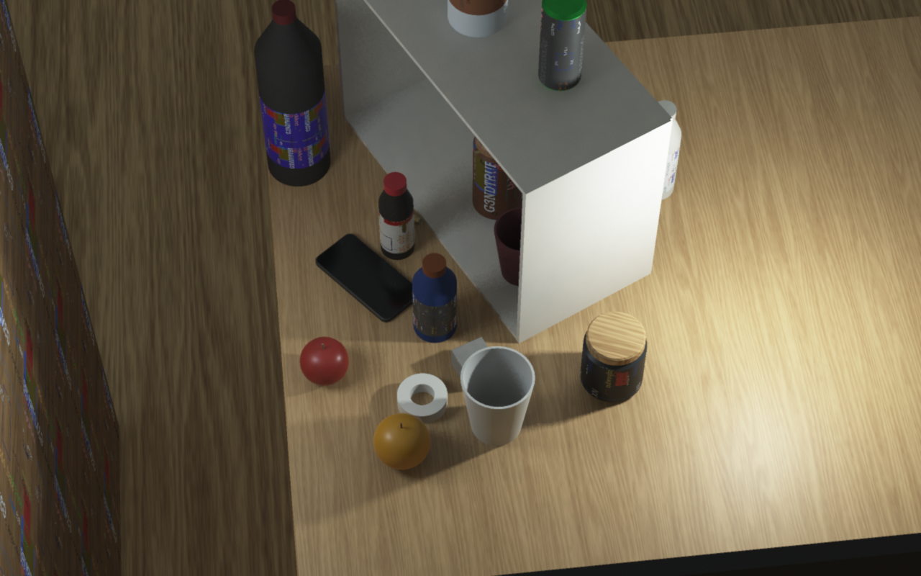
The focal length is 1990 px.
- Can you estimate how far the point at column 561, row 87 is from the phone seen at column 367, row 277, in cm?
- The direct distance between the phone seen at column 367, row 277 and the point at column 561, row 87 works out to 41 cm.
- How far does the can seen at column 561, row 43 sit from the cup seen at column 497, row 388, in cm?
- The straight-line distance between the cup seen at column 497, row 388 and the can seen at column 561, row 43 is 45 cm.
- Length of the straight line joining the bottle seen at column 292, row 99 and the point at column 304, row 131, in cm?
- From the bottle seen at column 292, row 99 to the point at column 304, row 131 it is 7 cm.
